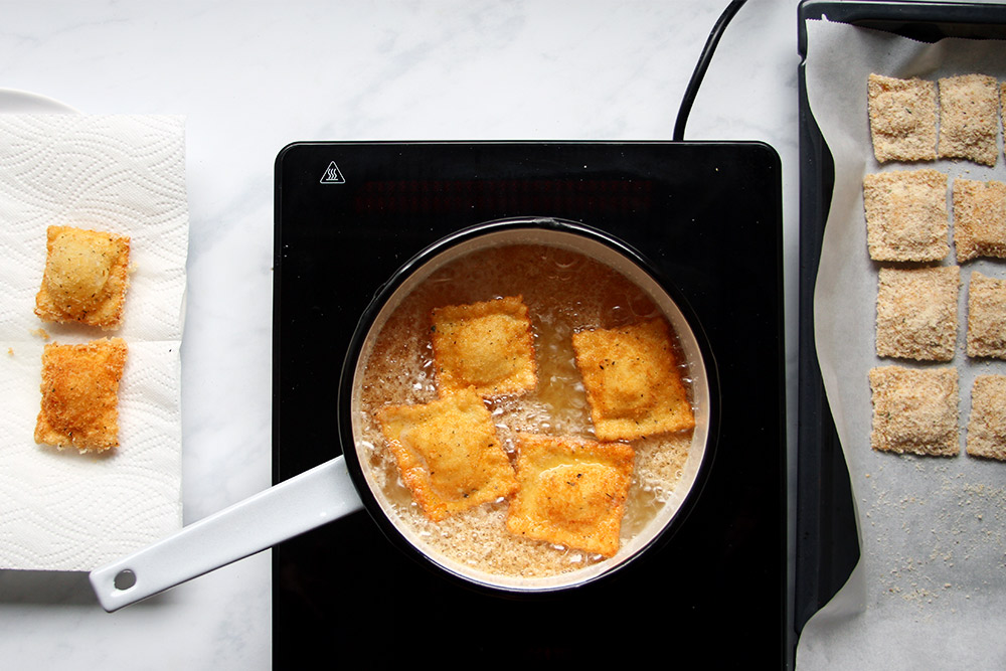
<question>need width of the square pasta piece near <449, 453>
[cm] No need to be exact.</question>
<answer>6 cm</answer>
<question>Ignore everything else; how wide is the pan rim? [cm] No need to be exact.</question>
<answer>19 cm</answer>
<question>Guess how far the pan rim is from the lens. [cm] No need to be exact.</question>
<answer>56 cm</answer>
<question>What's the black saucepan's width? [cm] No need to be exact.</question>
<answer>16 cm</answer>
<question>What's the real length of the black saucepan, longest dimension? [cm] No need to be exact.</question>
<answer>33 cm</answer>
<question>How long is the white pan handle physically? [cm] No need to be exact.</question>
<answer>14 cm</answer>
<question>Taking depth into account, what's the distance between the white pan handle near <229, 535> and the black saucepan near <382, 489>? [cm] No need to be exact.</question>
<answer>8 cm</answer>
